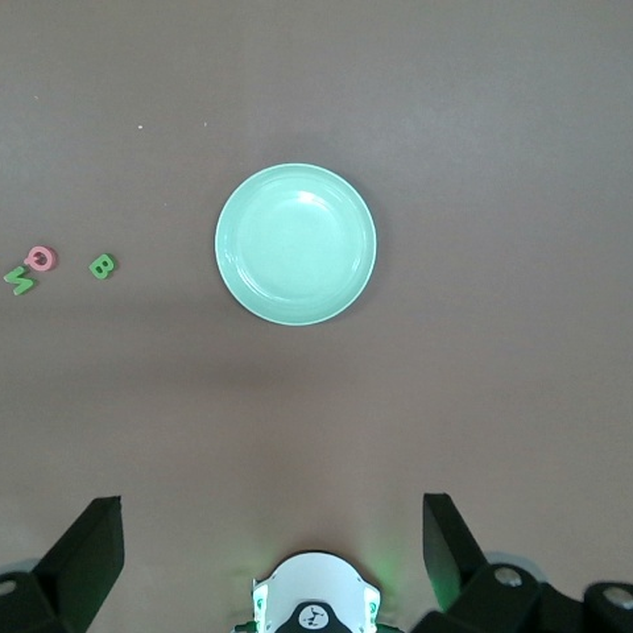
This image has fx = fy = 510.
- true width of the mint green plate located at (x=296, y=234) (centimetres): 19.7
